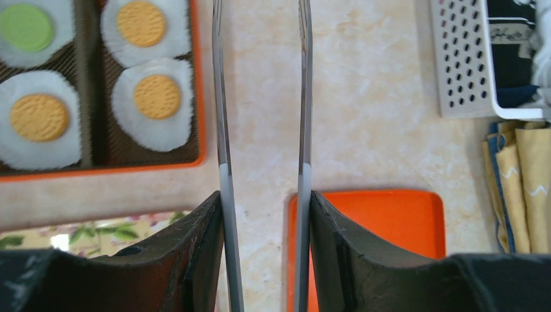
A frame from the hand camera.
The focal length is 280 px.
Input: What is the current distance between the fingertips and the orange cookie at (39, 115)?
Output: 27.1 cm.
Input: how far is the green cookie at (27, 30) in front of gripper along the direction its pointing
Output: 20.1 cm.
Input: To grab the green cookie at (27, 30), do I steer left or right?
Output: Left.
